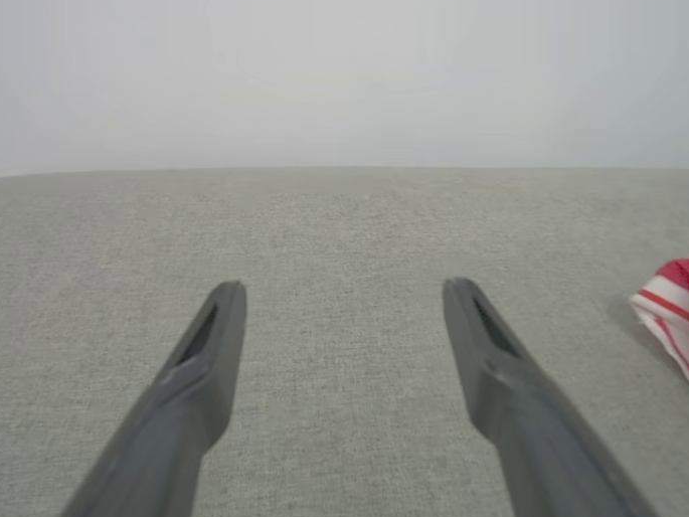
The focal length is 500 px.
Query: I want to know how far the point at <202, 273> is from the camera.
Result: 295mm
Query: camera to the point at <380, 141> distance pls
Result: 601mm
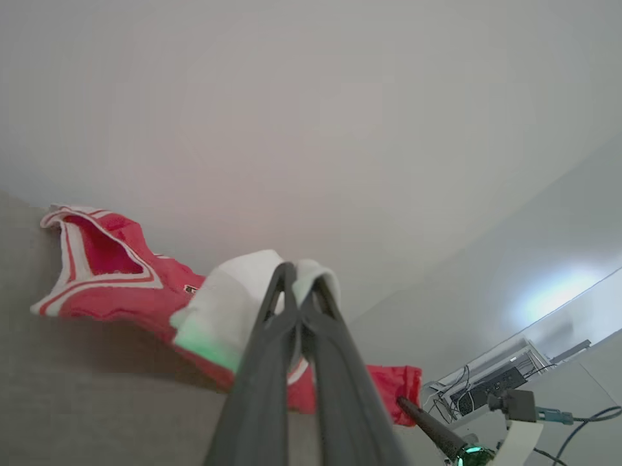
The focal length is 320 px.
Query: I want to know how far the point at <41, 63> is from the camera.
Result: 288mm
Query: camera to the point at <293, 163> distance pls
Result: 449mm
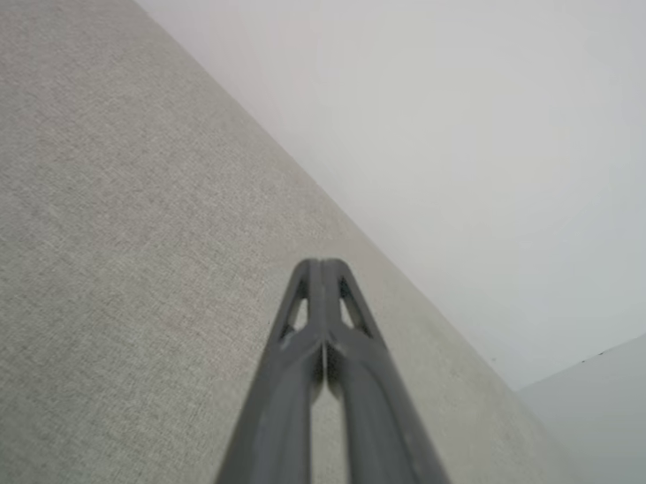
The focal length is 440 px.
Query: I want to know how far the point at <527, 472> is from the camera.
Result: 445mm
Query: camera to the point at <391, 240> distance pls
Result: 733mm
